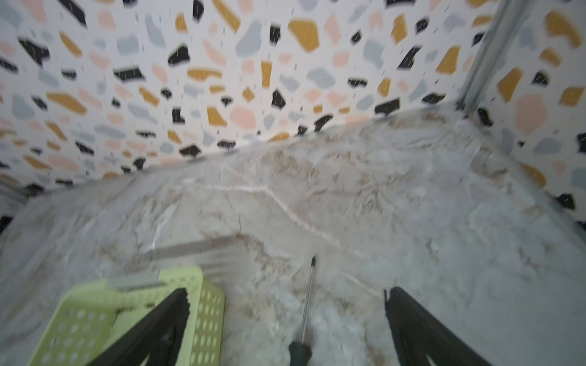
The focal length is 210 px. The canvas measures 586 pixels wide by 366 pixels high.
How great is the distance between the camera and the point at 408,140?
0.41 m

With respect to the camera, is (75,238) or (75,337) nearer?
(75,337)

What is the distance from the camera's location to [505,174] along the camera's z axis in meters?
0.33

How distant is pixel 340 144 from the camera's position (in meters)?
0.44

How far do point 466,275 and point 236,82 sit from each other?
47.1cm

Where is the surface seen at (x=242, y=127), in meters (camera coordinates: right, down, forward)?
(-0.111, -0.119, 0.489)

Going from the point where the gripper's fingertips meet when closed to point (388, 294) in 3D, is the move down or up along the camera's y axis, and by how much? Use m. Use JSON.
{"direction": "down", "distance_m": 0.090}

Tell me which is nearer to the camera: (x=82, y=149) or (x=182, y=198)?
(x=182, y=198)

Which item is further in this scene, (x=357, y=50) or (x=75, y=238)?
(x=75, y=238)

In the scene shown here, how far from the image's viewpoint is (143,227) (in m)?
0.42

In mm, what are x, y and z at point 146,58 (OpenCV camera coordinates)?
(-258, -207, 371)

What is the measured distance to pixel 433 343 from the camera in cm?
6.5

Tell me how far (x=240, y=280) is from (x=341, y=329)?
15.7 centimetres

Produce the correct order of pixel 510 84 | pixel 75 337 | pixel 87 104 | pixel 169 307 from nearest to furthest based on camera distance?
pixel 169 307, pixel 75 337, pixel 510 84, pixel 87 104

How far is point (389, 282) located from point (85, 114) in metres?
0.65

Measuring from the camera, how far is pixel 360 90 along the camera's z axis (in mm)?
436

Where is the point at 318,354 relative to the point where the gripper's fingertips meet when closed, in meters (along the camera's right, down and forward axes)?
(0.037, 0.149, 0.157)

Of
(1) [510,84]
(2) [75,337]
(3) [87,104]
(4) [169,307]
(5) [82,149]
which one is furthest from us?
(5) [82,149]

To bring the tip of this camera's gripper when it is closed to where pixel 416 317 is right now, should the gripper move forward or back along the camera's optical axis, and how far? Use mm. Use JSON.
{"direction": "back", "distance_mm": 21}

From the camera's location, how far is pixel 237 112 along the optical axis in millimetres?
461

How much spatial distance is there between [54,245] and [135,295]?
32.7cm

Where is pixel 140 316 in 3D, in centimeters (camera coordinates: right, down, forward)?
(-23.1, 19.8, 32.0)

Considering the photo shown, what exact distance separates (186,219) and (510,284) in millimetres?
505

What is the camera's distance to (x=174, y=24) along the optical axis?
33.6 centimetres

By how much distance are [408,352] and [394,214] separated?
0.28 meters

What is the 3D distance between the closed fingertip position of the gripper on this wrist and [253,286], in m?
0.24

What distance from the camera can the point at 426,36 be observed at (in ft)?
1.22
